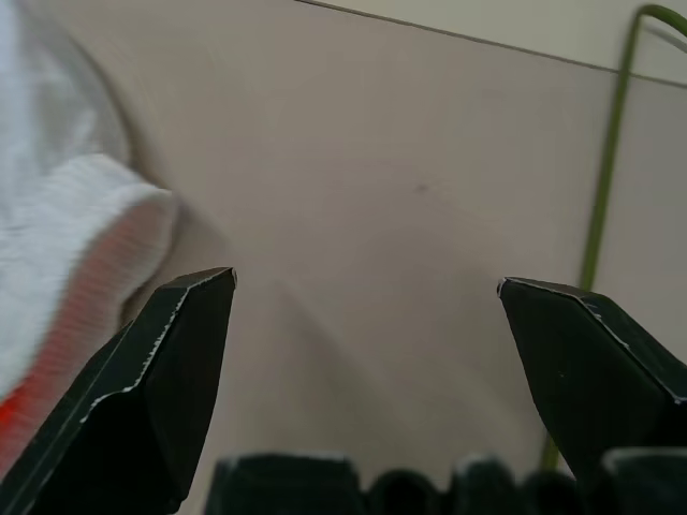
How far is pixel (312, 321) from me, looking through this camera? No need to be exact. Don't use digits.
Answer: Thirteen centimetres.
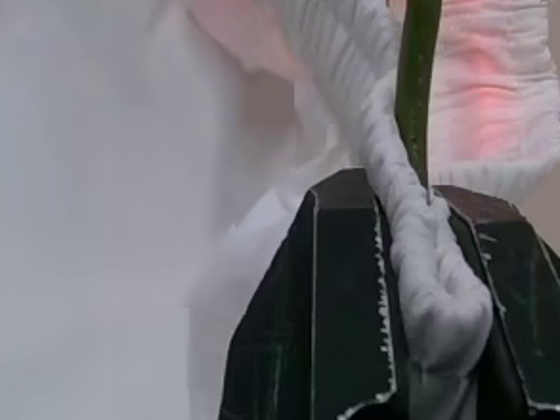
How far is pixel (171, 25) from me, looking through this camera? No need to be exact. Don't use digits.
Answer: Twenty-six centimetres.
